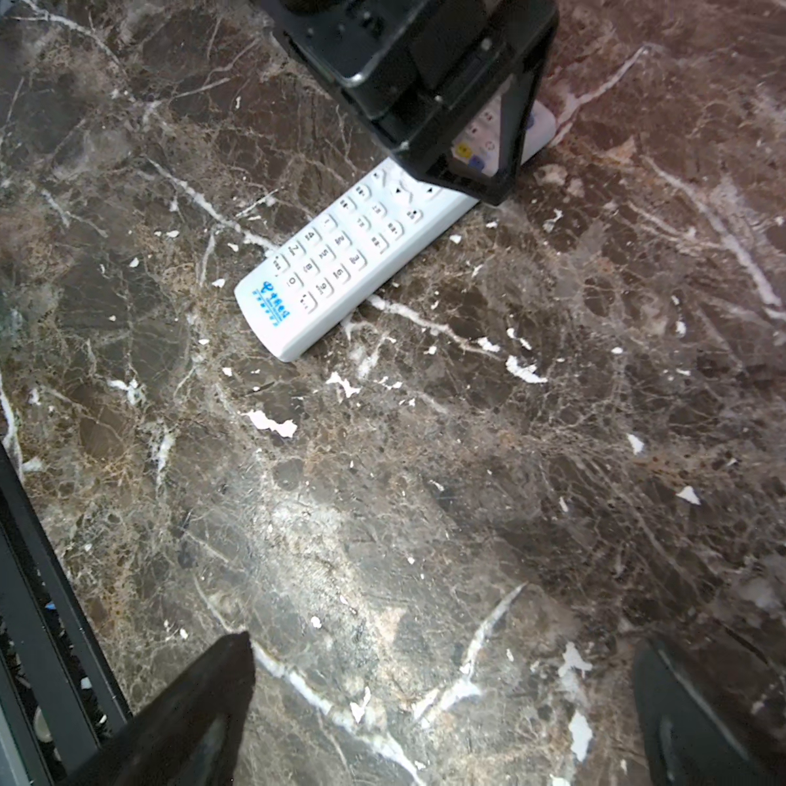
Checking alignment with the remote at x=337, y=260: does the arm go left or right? left
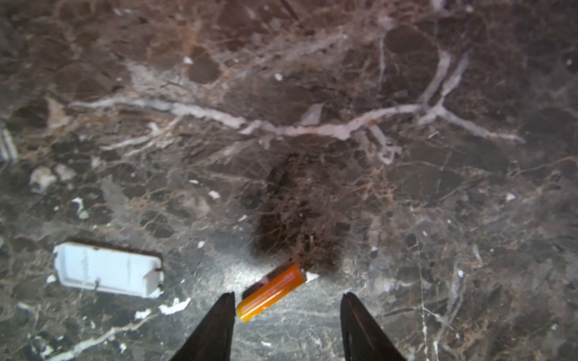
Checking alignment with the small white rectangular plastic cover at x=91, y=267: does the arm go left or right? left
